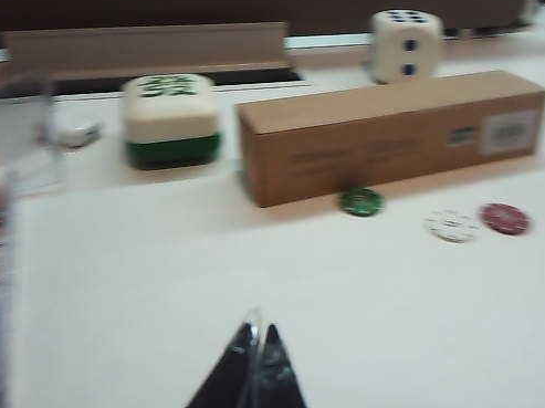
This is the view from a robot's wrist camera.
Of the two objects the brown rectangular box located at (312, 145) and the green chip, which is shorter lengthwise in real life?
the green chip
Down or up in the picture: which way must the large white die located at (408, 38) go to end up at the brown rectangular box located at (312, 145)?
down
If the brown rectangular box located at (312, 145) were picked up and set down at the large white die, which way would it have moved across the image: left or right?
right
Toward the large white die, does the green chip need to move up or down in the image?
up
